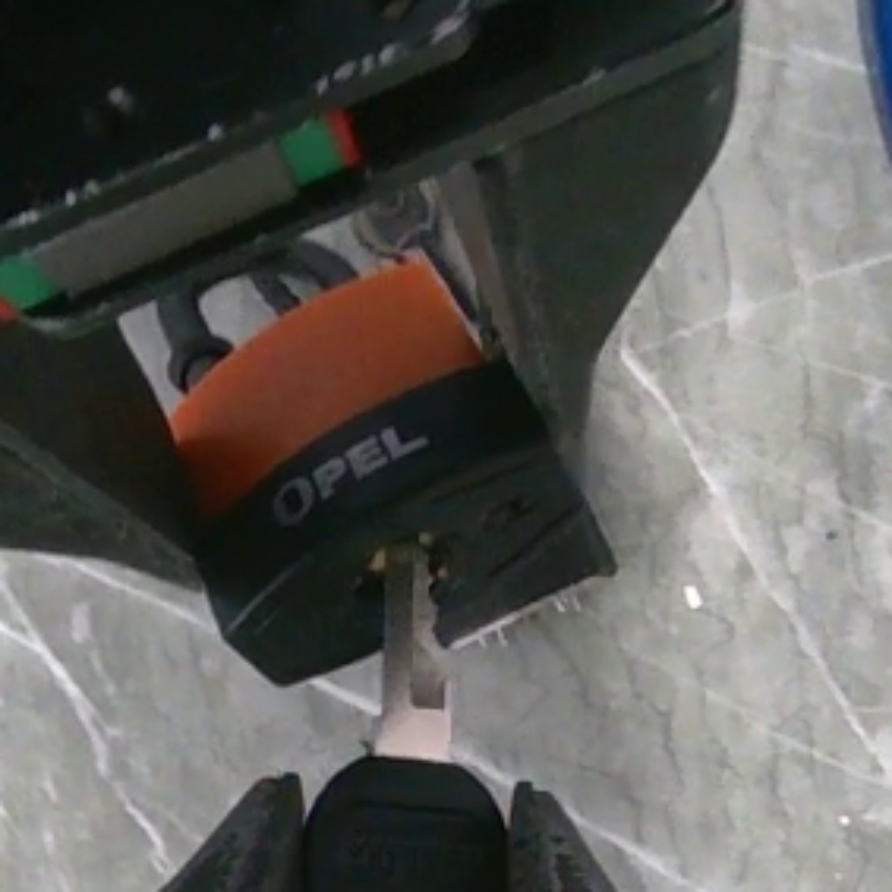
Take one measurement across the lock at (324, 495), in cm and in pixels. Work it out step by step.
True size ≈ 4.5 cm
Edges: (195, 553), (535, 402)
Apparent size = √((535 - 195)² + (553 - 402)²) = 372 px
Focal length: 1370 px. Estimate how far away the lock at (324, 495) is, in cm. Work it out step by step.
Distance from the camera = focal length · true size / apparent size = 1370 · 4.5 / 372 = 16.6 cm
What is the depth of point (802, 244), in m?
0.23
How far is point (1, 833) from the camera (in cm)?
31.8
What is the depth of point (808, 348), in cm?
23.7
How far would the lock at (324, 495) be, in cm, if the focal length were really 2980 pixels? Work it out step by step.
Distance from the camera = focal length · true size / apparent size = 2980 · 4.5 / 372 = 36.0 cm
